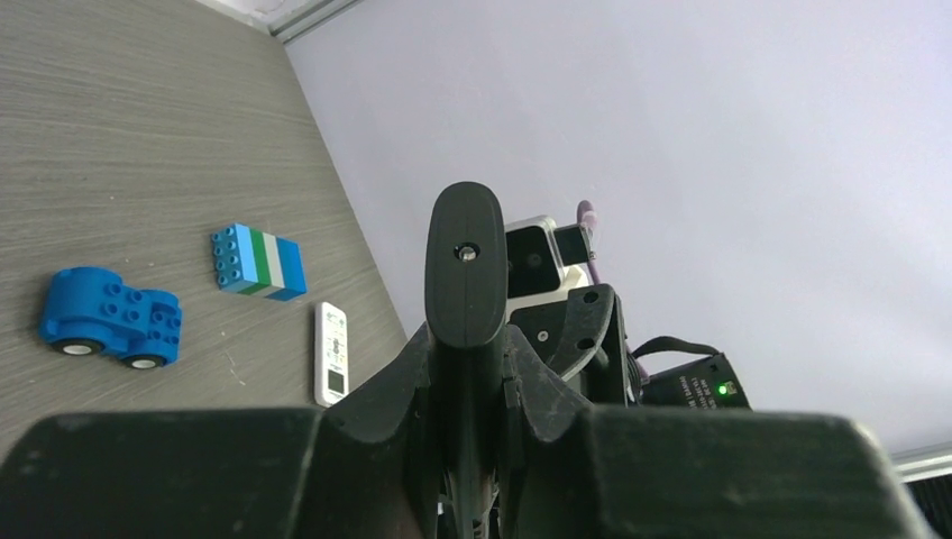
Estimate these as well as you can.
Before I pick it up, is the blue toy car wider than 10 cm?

No

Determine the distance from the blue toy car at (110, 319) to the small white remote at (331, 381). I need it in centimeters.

26.9

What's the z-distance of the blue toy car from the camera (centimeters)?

33.9

